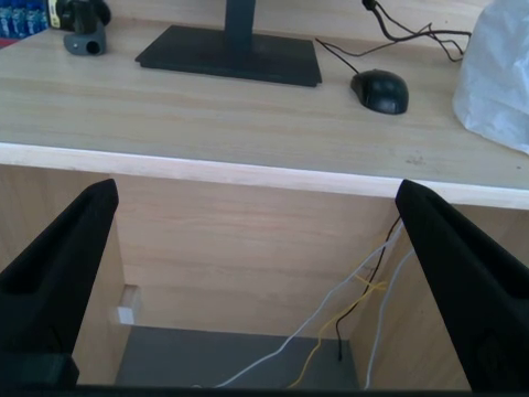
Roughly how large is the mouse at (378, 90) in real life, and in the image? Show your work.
True span: about 6.7 cm
Opposite edges: (349, 85), (408, 97)
Span in the image = sqrt((408 - 349)^2 + (97 - 85)^2) = 60 px
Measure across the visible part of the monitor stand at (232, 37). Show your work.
True span: about 21.3 cm
Opposite edges: (165, 30), (313, 47)
Span in the image = sqrt((313 - 165)^2 + (47 - 30)^2) = 149 px
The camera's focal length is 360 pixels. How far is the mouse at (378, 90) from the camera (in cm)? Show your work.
Distance = focal length * true span / span in the image = 360 * 6.7 / 60 = 40.2 cm
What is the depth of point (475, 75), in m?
0.344
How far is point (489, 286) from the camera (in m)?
0.083
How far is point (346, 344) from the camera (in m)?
1.106
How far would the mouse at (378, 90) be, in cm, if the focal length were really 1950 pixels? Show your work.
Distance = focal length * true span / span in the image = 1950 * 6.7 / 60 = 217.8 cm
